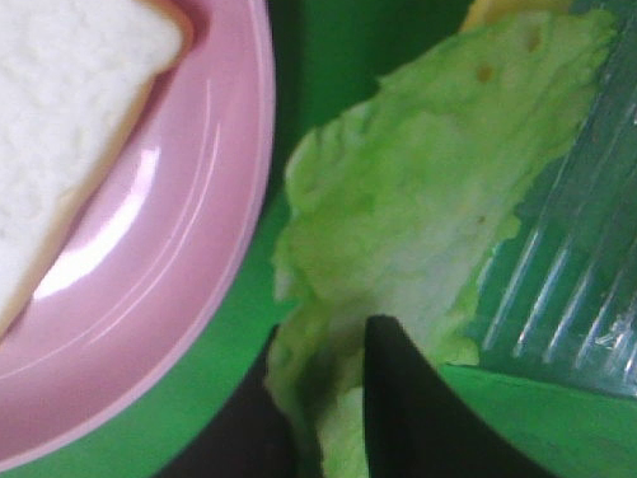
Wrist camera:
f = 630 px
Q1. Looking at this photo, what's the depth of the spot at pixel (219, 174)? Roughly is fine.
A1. 16 centimetres

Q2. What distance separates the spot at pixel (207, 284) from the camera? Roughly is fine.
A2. 16 centimetres

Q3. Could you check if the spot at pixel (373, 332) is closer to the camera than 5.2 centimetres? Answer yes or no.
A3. No

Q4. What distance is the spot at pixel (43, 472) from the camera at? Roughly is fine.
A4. 21 centimetres

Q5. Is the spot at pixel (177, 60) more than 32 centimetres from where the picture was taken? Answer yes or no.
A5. No

